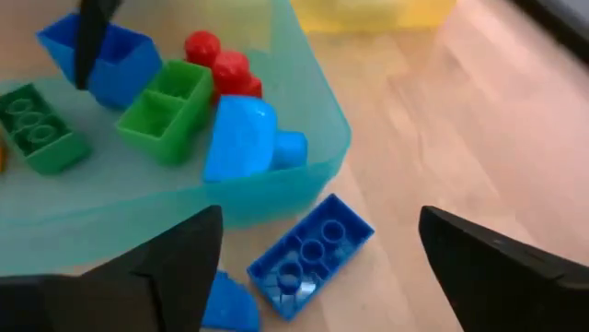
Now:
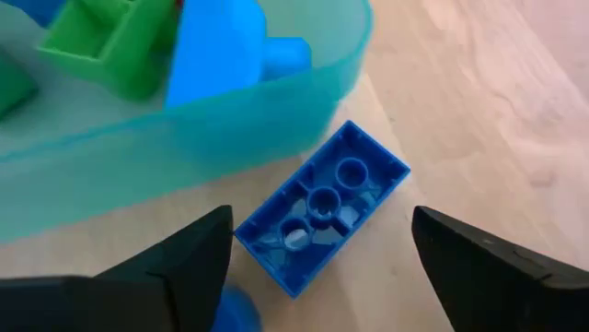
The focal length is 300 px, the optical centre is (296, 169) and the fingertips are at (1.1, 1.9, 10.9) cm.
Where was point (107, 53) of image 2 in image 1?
[165, 134]
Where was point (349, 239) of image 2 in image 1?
[329, 282]
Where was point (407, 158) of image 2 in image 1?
[372, 222]
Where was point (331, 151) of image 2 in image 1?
[319, 215]
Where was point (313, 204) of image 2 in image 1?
[304, 252]
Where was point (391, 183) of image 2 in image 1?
[360, 240]
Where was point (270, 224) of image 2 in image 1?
[272, 266]
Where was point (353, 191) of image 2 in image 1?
[334, 244]
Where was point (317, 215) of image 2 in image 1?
[307, 260]
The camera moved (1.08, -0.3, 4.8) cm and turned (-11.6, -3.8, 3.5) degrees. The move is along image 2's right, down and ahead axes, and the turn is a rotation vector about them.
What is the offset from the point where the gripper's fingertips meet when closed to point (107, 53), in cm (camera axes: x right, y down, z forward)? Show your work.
In image 1: (165, 134)
Lens distortion: small
Without the rotation = (165, 134) rotated by (11.6, 3.8, -3.5) degrees = (179, 80)
Shift in x = 179 - 107 = 72 px
Pixels from centre = 179 - 296 = -117 px
Depth = (focal length * move right - pixels from centre * move ahead) / shift = (300 * 1.08 - (-117) * 4.8) / 72 = (324 - (-561.6)) / 72 = 885.6 / 72 = 12.3 cm
Right of the camera ~ -7.9 cm
Down from the camera ~ -4.8 cm
From the fingertips = (right, down, depth) - fingertips = (-7.9, -4.8, 12.3) - (1.1, 1.9, 10.9) = (-9.0, -6.7, 1.4) cm
Is that point where the fingertips would close? no
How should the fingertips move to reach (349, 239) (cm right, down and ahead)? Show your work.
In image 1: (329, 282)
Lens distortion: small
Without the rotation = (329, 282) rotated by (11.6, 3.8, -3.5) degrees = (352, 215)
Shift in y = 215 - 239 = -24 px
Pixels from centre = 215 - 169 = 46 px
Depth = (focal length * move down - pixels from centre * move ahead) / shift = (300 * (-0.3) - 46 * 4.8) / (-24) = (-90 - 220.8) / (-24) = -310.8 / (-24) = 13.0 cm
Right of the camera = (x - centre x) * depth / focal length = (349 - 296) * 13.0 / 300 = 2.3 cm
Down from the camera = (y - centre y) * depth / focal length = (239 - 169) * 13.0 / 300 = 3.0 cm
From the fingertips = (right, down, depth) - fingertips = (2.3, 3.0, 13.0) - (1.1, 1.9, 10.9) = (1.2, 1.1, 2.1) cm
Is that point where the fingertips would close? no
